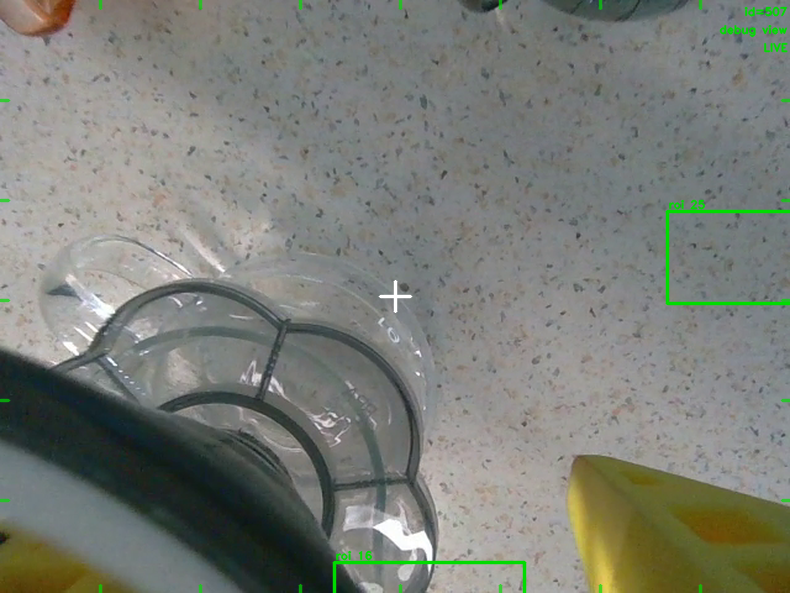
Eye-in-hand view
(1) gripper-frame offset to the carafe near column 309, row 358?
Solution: In the tool frame, the carafe near column 309, row 358 is offset from the fingertips by 1.9cm to the left, 1.8cm up and 1.6cm forward.
